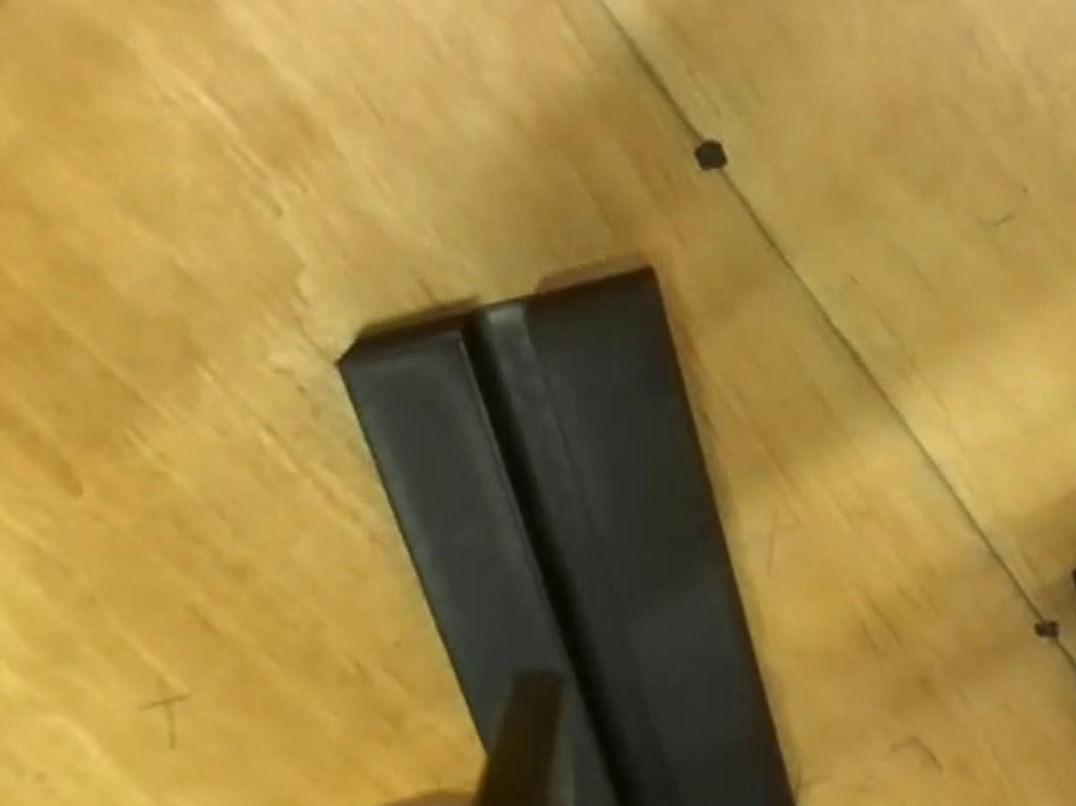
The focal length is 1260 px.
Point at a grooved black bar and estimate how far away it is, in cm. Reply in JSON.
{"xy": [412, 378], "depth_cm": 24.1}
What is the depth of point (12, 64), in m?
0.233
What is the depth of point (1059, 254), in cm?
24.5
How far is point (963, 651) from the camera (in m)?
0.286
